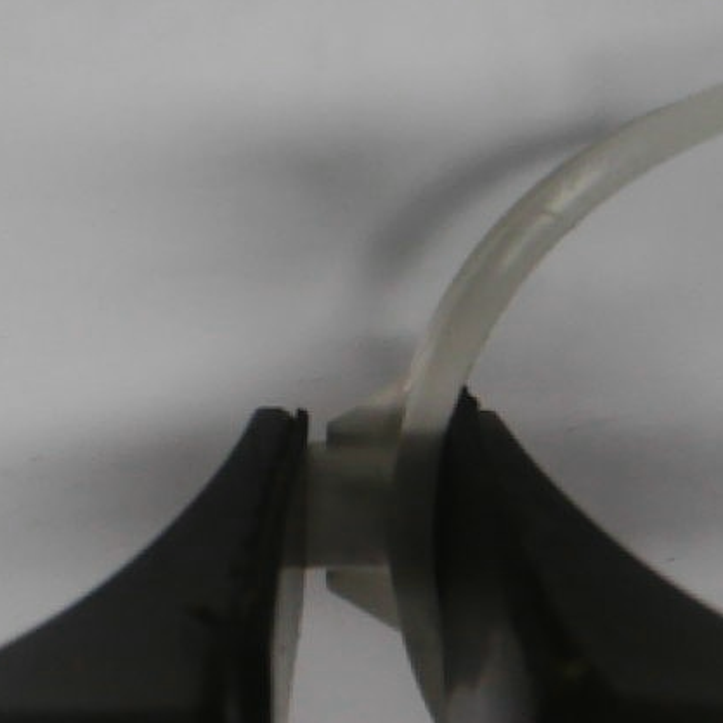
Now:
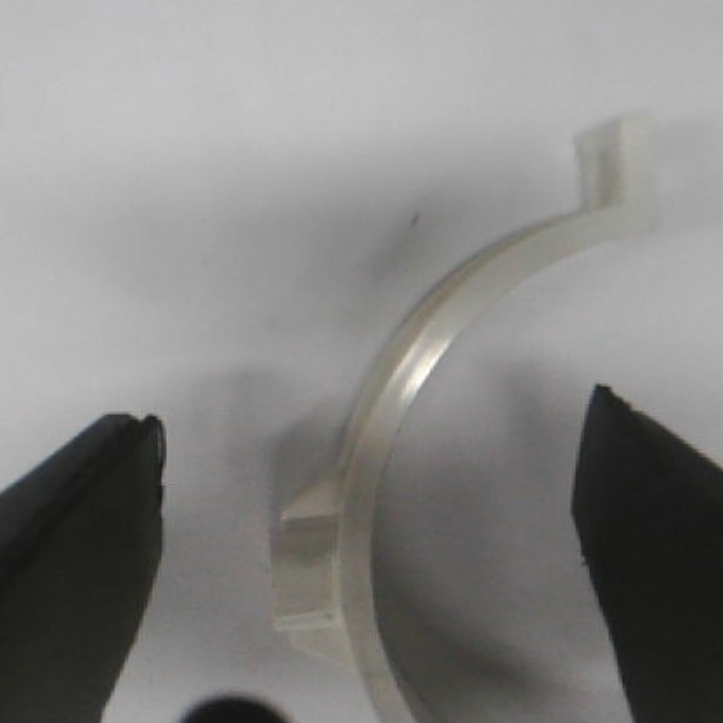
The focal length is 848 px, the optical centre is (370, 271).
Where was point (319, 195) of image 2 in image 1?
[600, 117]
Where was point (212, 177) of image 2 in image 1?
[511, 104]
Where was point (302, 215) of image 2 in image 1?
[585, 135]
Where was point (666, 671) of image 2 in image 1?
on the gripper
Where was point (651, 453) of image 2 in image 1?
on the gripper
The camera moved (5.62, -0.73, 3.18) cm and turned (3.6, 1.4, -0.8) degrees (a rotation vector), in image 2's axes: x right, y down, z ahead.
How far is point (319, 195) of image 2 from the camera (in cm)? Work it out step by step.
In image 1: (600, 117)
Lens distortion: small
Corrected for the turn = (600, 117) rotated by (-3.6, -1.4, 0.8) degrees = (578, 175)
Parallax in x = 578 - 319 = 259 px
Pixels from centre = 578 - 370 = 208 px
Depth = (focal length * move right - pixels from centre * move ahead) / parallax = (848 * 5.62 - 208 * 3.18) / 259 = (4765.76 - 661.44) / 259 = 4104.32 / 259 = 15.8 cm
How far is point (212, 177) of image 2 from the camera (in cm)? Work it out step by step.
In image 1: (511, 104)
Lens distortion: small
Corrected for the turn = (511, 104) rotated by (-3.6, -1.4, 0.8) degrees = (490, 161)
Parallax in x = 490 - 212 = 278 px
Pixels from centre = 490 - 370 = 120 px
Depth = (focal length * move right - pixels from centre * move ahead) / parallax = (848 * 5.62 - 120 * 3.18) / 278 = (4765.76 - 381.6) / 278 = 4384.16 / 278 = 15.8 cm
